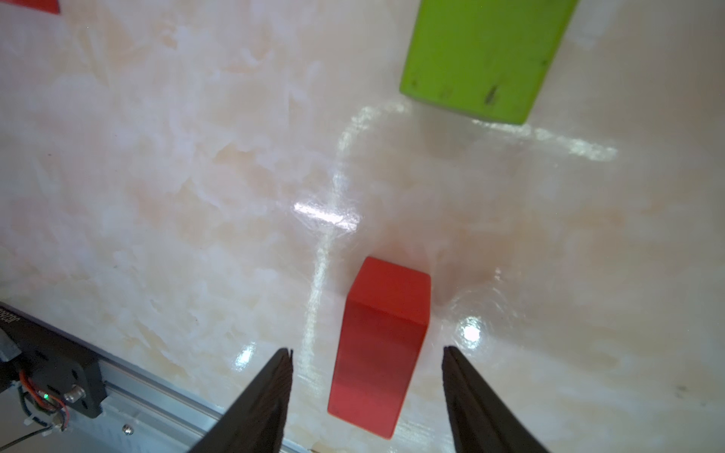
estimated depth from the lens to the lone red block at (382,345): 0.092 meters
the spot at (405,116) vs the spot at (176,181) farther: The spot at (176,181)
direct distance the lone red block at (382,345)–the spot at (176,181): 0.124 meters
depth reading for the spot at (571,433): 0.117 meters
